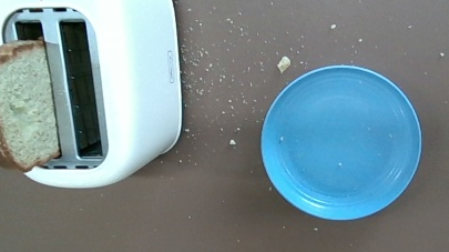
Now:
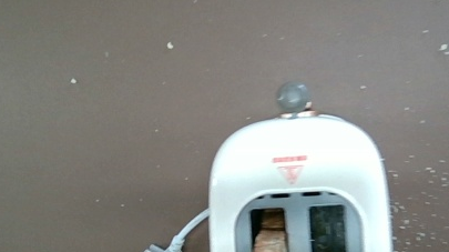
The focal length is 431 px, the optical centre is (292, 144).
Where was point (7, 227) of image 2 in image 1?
out of view
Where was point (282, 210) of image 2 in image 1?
[40, 23]
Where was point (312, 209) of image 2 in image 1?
[61, 23]
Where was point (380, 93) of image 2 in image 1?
out of view
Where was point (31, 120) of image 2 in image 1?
out of view
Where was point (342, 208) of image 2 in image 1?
[84, 23]
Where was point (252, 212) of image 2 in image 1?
[16, 24]
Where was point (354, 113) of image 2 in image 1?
out of view
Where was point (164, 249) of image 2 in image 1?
hidden
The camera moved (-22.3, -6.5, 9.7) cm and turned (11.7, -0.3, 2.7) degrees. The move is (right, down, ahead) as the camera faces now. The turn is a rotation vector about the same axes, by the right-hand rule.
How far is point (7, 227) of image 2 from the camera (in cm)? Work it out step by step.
Same point in image 1: out of view, so can't triangulate
Depth by eye: about 47.8 cm
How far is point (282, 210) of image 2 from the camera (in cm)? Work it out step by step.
Same point in image 1: (40, 23)
Lens distortion: small
Without the rotation = (40, 23) rotated by (-11.7, 0.3, -2.7) degrees = (48, 126)
Shift in x = 48 - 282 = -234 px
Pixels from centre = 48 - 292 = -244 px
Depth = (focal length * move right - pixels from centre * move ahead) / shift = (431 * (-22.3) - (-244) * 9.7) / (-234) = (-9611.3 - (-2366.8)) / (-234) = -7244.5 / (-234) = 31.0 cm
